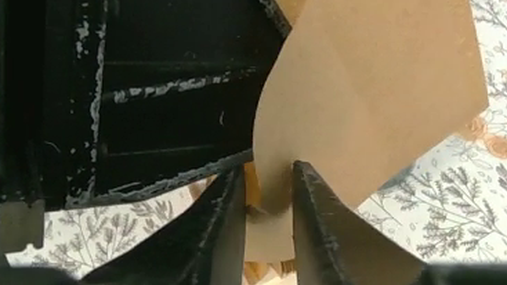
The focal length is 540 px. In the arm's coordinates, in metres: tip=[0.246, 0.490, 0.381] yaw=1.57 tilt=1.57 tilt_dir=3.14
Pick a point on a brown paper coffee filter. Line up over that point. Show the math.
Brown paper coffee filter: at (375, 78)
Spot straight below the gripper: (265, 178)
Error right in the image ≈ 0.031 m
Error up in the image ≈ 0.019 m
Image right, in the arm's axes = (cos(yaw), sin(yaw)) = (cos(1.57), sin(1.57)) = (0.001, 1.000)
Image up, in the arm's axes = (-sin(yaw), cos(yaw)) = (-1.000, 0.001)
Move = error right × image right + error up × image up = 0.031 × (0.001, 1.000) + 0.019 × (-1.000, 0.001) = (-0.019, 0.031) m
Goal = tip + move = (0.246, 0.490) + (-0.019, 0.031) = (0.227, 0.521) m
Distance to move = √((-0.019)² + 0.031²) = 0.036 m
Lined up to begin with (within 0.02 m)? 0.036 ≥ 0.02, so no
